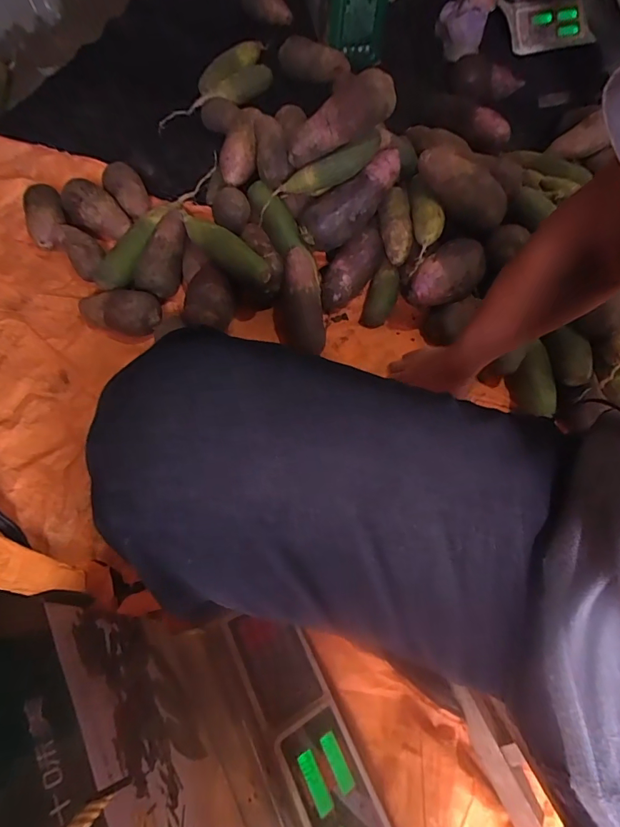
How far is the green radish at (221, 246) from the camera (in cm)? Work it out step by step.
Edge pixels: (182, 216), (268, 281)
Actual size: about 17.4 cm
Size in the image = sqrt((268 - 182)^2 + (281 - 216)^2) = 108 px
Focal length: about 450 px
Distance = focal length * actual size / size in the image = 450 * 17.4 / 108 = 72.5 cm
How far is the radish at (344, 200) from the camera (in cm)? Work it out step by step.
Edge pixels: (309, 240), (400, 169)
Actual size: about 19.1 cm
Size in the image = sqrt((400 - 309)^2 + (240 - 169)^2) = 115 px
Distance = focal length * actual size / size in the image = 450 * 19.1 / 115 = 74.7 cm
